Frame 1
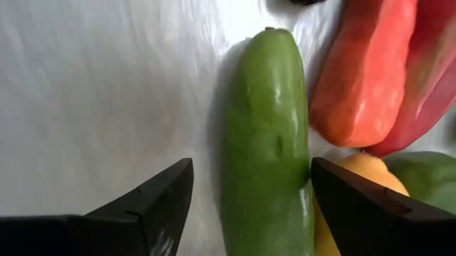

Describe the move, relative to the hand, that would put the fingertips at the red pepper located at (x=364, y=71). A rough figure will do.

Right: 5 cm / up: 4 cm / forward: 2 cm.

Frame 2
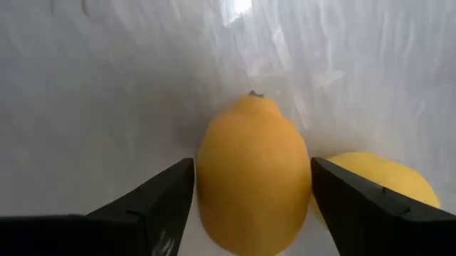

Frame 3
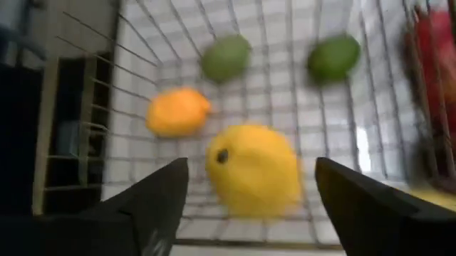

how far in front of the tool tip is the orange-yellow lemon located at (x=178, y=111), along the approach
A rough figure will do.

Roughly 12 cm.

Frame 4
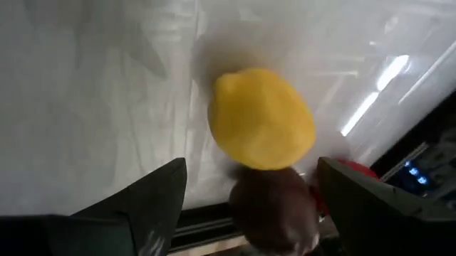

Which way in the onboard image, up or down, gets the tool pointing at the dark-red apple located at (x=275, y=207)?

Down.

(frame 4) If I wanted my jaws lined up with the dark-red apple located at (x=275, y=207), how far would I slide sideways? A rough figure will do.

Right: 2 cm.

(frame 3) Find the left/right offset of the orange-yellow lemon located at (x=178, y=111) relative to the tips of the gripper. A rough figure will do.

Left: 6 cm.

